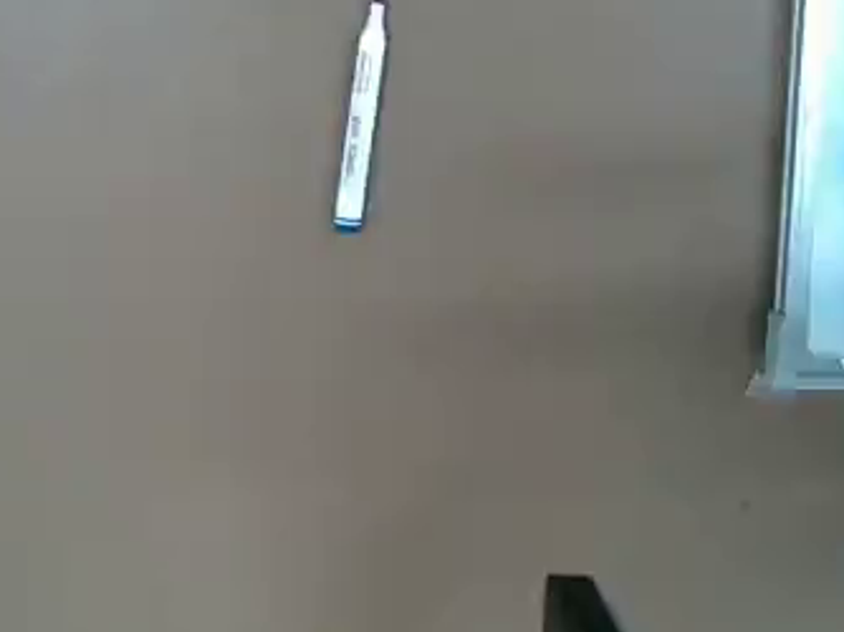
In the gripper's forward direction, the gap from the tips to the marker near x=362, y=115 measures 0.423 metres.
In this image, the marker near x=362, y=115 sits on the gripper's right.
